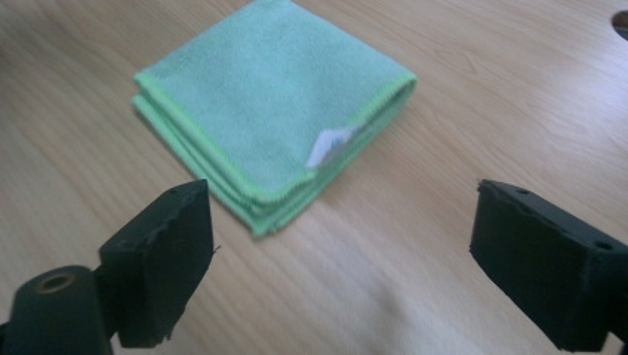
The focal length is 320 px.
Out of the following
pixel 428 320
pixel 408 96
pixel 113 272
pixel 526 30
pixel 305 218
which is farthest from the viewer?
pixel 526 30

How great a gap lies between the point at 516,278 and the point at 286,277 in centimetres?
9.7

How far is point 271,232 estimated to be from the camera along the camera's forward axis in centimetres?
16.0

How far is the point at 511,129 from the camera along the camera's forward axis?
0.194 metres

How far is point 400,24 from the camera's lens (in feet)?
0.794

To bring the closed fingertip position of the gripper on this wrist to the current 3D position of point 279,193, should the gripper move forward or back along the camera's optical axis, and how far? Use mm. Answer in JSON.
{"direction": "forward", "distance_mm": 44}

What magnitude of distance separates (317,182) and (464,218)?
0.078 m

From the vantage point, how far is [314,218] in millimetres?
164

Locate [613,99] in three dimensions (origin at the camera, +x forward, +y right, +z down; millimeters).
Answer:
(207, 195, -50)

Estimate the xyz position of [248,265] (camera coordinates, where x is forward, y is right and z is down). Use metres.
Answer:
(0.152, -0.031, 0.042)

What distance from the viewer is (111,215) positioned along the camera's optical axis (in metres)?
0.163

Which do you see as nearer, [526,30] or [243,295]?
[243,295]

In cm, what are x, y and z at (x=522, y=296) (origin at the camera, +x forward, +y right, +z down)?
(7.8, 5.1, 2.9)

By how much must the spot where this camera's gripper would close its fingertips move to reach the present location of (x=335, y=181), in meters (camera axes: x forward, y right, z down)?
(0.062, 0.003, -0.004)

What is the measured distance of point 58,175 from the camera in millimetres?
173

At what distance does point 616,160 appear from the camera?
0.184 m

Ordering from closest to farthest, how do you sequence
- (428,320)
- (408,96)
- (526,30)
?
(428,320) → (408,96) → (526,30)

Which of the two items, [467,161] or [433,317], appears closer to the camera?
[433,317]

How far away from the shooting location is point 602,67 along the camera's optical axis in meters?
0.222

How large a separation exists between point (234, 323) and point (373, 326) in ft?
0.199

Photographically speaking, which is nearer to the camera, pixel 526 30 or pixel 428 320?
pixel 428 320

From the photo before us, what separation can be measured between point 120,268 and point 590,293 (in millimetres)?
92

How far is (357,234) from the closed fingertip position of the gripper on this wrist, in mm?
54

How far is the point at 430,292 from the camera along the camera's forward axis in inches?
5.81

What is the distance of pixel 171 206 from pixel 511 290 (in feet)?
0.287

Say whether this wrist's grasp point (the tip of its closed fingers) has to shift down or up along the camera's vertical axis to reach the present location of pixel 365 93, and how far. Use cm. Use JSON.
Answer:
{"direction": "up", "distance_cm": 5.2}

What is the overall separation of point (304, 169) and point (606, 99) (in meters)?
0.205
